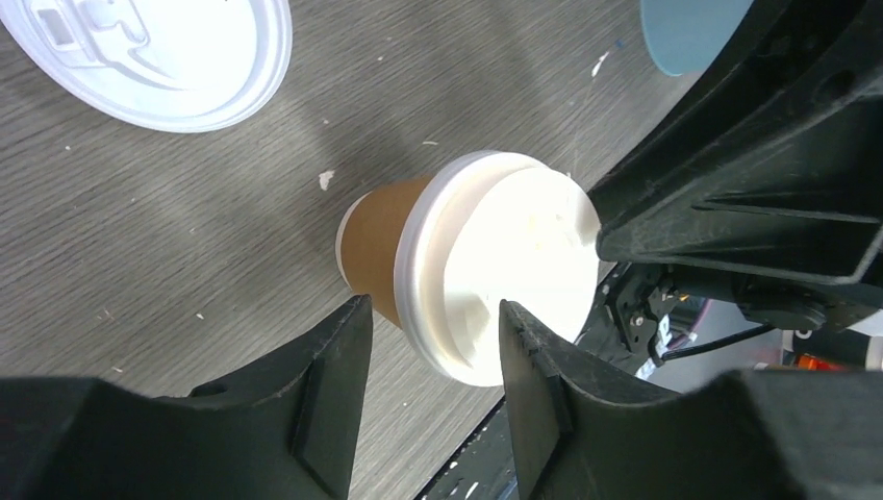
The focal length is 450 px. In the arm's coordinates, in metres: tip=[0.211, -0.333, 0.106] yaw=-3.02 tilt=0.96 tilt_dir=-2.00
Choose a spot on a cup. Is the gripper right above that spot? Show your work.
Cup: at (439, 254)
Going straight down, the gripper lands at: (433, 306)
Error right in the image ≈ -0.003 m
Error up in the image ≈ 0.018 m
Image right, in the arm's axes = (cos(yaw), sin(yaw)) = (cos(-3.02), sin(-3.02)) = (-0.993, -0.121)
Image up, in the arm's axes = (-sin(yaw), cos(yaw)) = (0.121, -0.993)
Move = error right * image right + error up * image up = -0.003 * (-0.993, -0.121) + 0.018 * (0.121, -0.993) = (0.005, -0.018) m
New position = tip + move = (0.211, -0.333) + (0.005, -0.018) = (0.216, -0.351) m
Length of the move = sqrt(0.005^2 + (-0.018)^2) = 0.019 m
Lined up (within 0.02 m)? 0.019 < 0.02, so yes
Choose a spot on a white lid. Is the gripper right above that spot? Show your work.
White lid: at (176, 63)
Going straight down, the gripper lands at: (433, 306)
Error right in the image ≈ -0.061 m
Error up in the image ≈ 0.088 m
Image right, in the arm's axes = (cos(yaw), sin(yaw)) = (cos(-3.02), sin(-3.02)) = (-0.993, -0.121)
Image up, in the arm's axes = (-sin(yaw), cos(yaw)) = (0.121, -0.993)
Move = error right * image right + error up * image up = -0.061 * (-0.993, -0.121) + 0.088 * (0.121, -0.993) = (0.071, -0.080) m
New position = tip + move = (0.211, -0.333) + (0.071, -0.080) = (0.282, -0.413) m
Length of the move = sqrt(0.071^2 + (-0.080)^2) = 0.107 m
Lined up (within 0.02 m)? 0.107 >= 0.02, so no
